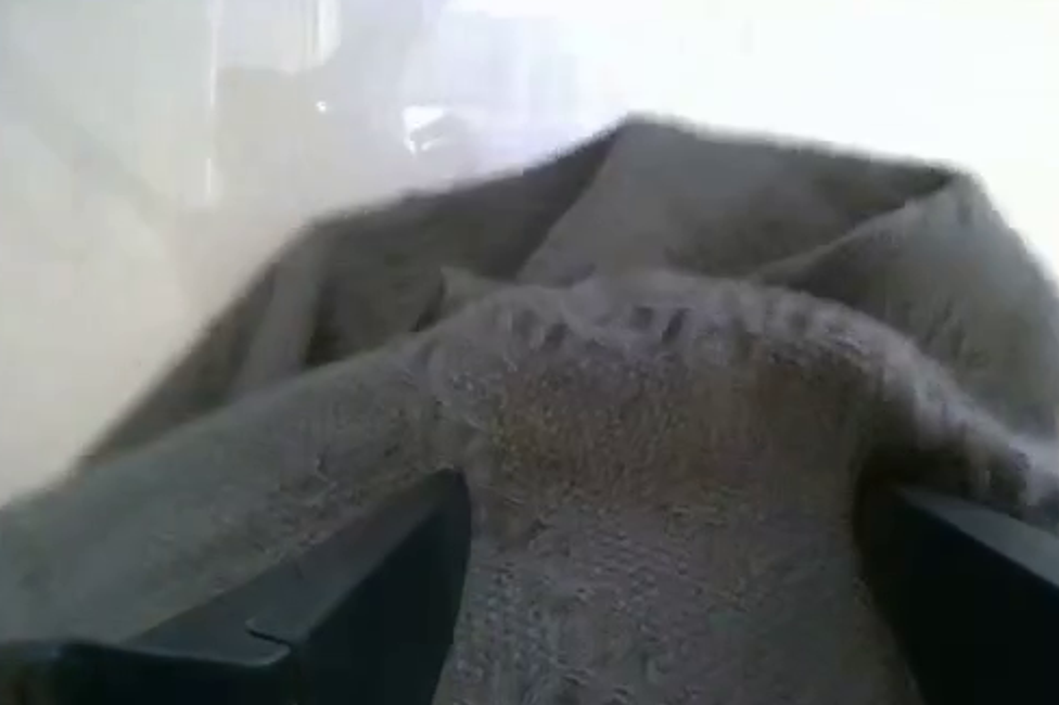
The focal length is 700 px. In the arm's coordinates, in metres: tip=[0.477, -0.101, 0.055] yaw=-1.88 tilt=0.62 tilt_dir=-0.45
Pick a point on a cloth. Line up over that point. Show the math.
Cloth: at (702, 330)
Spot straight below the gripper: (672, 497)
Offset right in the image: about 0.001 m
Offset up in the image: about 0.020 m
Image right, in the arm's axes = (cos(yaw), sin(yaw)) = (cos(-1.88), sin(-1.88)) = (-0.304, -0.953)
Image up, in the arm's axes = (-sin(yaw), cos(yaw)) = (0.953, -0.304)
Move = offset right * image right + offset up * image up = 0.001 * (-0.304, -0.953) + 0.020 * (0.953, -0.304) = (0.019, -0.007) m
New position = tip + move = (0.477, -0.101) + (0.019, -0.007) = (0.496, -0.108) m
Length of the move = sqrt(0.019^2 + (-0.007)^2) = 0.02025 m
Lined up before the move (within 0.02 m)? 0.02025 >= 0.02, so no
